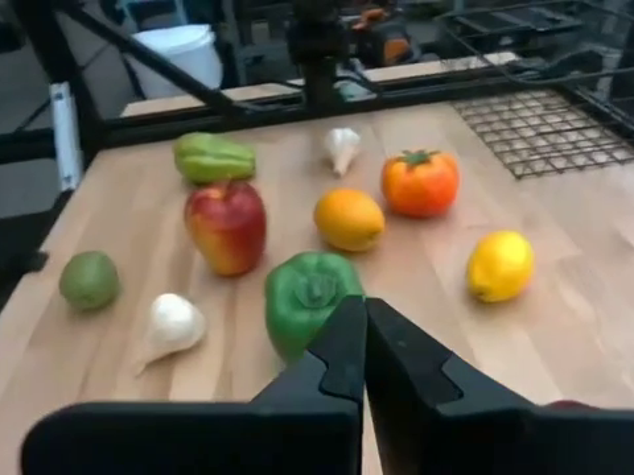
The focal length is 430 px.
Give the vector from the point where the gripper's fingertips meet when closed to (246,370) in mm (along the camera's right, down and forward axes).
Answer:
(-69, 85, 228)

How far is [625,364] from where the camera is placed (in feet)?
0.989

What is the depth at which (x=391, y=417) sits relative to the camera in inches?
3.10

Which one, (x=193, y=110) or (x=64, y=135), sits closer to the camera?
(x=64, y=135)

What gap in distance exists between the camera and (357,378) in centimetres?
6.5

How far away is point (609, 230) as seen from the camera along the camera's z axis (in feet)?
1.349

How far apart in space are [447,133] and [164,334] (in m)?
0.456

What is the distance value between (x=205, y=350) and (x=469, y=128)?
467 millimetres

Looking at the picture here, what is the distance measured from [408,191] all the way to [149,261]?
278mm

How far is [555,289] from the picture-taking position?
362mm

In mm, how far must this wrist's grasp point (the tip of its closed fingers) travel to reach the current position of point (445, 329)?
259

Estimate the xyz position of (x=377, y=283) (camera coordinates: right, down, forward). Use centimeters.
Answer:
(5.5, 4.2, 39.2)

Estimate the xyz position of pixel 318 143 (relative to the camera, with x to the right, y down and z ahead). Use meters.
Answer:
(0.003, -0.136, 0.616)

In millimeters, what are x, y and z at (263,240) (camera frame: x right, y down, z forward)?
(-50, 3, 406)

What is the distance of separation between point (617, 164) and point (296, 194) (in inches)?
15.09

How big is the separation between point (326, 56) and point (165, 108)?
1.037ft

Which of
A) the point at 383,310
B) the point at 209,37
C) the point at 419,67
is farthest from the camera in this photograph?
the point at 209,37

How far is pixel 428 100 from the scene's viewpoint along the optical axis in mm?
676

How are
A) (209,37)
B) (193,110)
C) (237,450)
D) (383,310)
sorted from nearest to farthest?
(237,450), (383,310), (193,110), (209,37)

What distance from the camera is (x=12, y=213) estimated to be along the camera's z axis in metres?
2.287

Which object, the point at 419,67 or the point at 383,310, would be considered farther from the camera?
the point at 419,67

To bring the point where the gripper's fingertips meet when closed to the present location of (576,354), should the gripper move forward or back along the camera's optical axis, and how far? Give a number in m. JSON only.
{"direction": "forward", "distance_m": 0.205}

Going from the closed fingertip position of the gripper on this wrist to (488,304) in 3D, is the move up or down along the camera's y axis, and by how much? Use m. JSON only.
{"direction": "down", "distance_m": 0.038}

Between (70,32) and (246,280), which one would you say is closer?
(246,280)

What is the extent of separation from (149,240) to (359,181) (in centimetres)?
25.4

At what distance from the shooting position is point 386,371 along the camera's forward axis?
3.22 inches

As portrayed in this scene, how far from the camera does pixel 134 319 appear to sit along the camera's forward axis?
15.35 inches
